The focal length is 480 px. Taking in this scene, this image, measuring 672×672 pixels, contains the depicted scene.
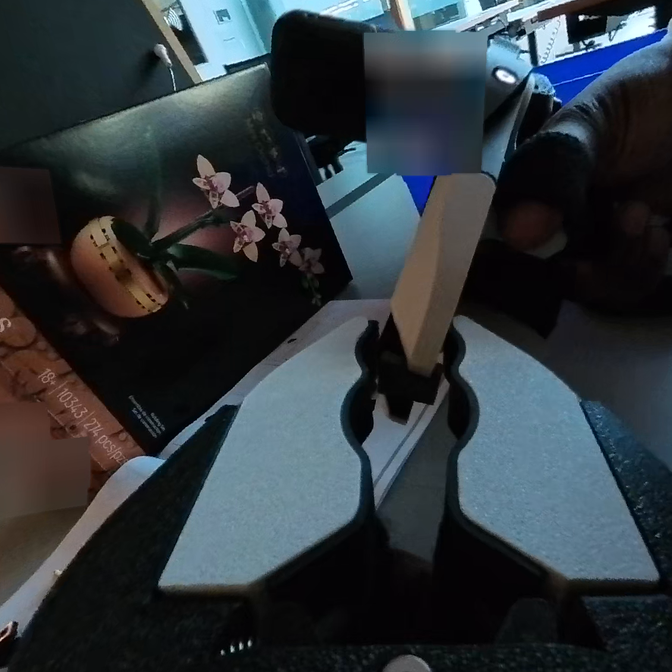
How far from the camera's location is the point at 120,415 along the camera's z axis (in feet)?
1.060

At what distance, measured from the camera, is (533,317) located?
163 millimetres

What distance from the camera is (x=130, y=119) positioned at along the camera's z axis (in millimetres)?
320

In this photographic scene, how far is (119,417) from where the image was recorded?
0.322 meters

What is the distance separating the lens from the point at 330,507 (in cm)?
7.4

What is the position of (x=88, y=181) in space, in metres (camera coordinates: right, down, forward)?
(-0.136, -0.087, 0.305)

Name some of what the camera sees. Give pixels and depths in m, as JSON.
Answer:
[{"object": "dark box", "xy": [182, 266], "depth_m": 0.346}]

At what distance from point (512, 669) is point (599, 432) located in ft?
0.155

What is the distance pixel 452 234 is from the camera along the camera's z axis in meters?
0.117

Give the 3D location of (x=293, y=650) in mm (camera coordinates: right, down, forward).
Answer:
(-4, 35, 53)

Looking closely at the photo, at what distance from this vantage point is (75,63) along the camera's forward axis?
42.3cm

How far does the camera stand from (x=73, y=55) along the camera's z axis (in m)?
0.423
